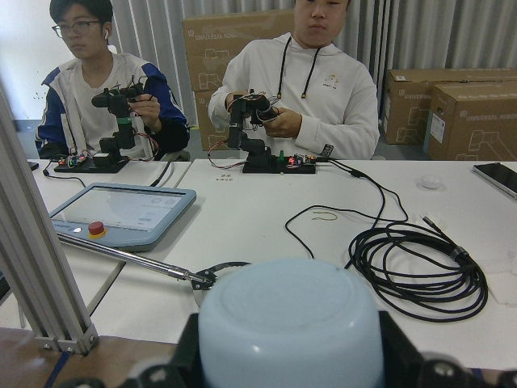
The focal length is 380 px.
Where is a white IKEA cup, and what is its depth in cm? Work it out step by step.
Pixel: (287, 322)
Endpoints: (199, 323), (378, 323)
Size in pixels = 378 - 199 = 179 px
True size ≈ 5.7 cm
Distance from the camera = focal length · true size / size in pixels = 380 · 5.7 / 179 = 12.1 cm
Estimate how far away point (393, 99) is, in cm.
275.5
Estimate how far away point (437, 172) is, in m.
0.967
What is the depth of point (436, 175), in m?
0.954
